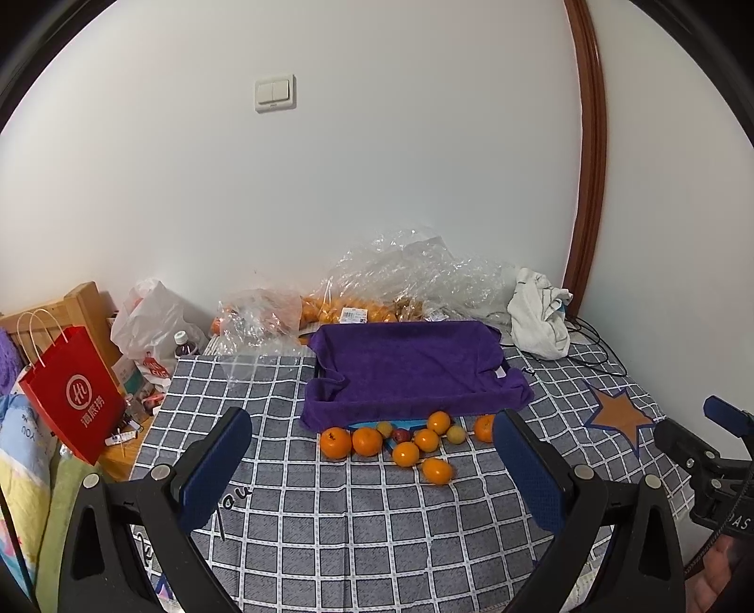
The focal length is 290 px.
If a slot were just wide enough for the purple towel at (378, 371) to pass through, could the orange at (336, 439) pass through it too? yes
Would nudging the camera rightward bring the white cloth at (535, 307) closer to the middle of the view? yes
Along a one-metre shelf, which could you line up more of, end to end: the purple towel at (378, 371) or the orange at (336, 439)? the orange
